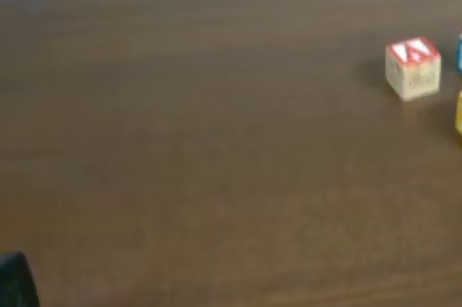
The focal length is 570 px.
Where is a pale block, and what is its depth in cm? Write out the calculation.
Location: (410, 54)
Opposite edges: (406, 40), (420, 96)
Span in the image = √((420 - 406)² + (96 - 40)²) = 58 px
Real span ≈ 4.2 cm
Distance from the camera = focal length × real span / span in the image = 570 × 4.2 / 58 = 41.3 cm
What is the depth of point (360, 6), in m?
0.530
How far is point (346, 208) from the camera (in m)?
0.336
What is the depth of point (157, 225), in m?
0.335
